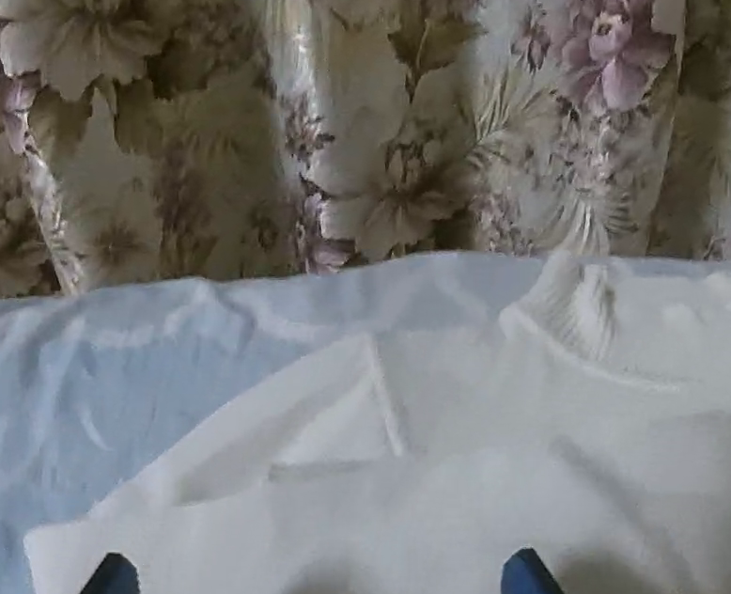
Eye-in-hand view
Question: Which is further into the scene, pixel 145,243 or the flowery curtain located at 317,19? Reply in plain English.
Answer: Between pixel 145,243 and the flowery curtain located at 317,19, the object deeper in the scene is pixel 145,243.

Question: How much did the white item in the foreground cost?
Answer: I can't tell its price from the photo.

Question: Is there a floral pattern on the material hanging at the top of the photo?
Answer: Yes, it has flowers.

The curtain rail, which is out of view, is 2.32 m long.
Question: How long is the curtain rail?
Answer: 2.32 m

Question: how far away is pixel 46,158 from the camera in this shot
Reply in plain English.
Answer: The estimated depth of pixel 46,158 from the camera is 38.3 cm.

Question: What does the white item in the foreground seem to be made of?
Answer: It seems to be made of soft fabric.

